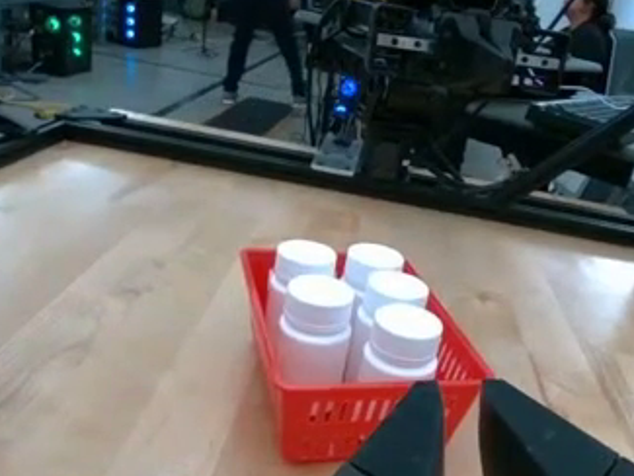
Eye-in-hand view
The round cap at (406,332) is approximately 3 cm in width.
The vector from the red basket at (328,416) to the round cap at (406,332) has a length of 6 cm.
From the look of it, the red basket at (328,416) is 30 cm from the camera.
The camera is separated from the round cap at (406,332) by 32 cm.
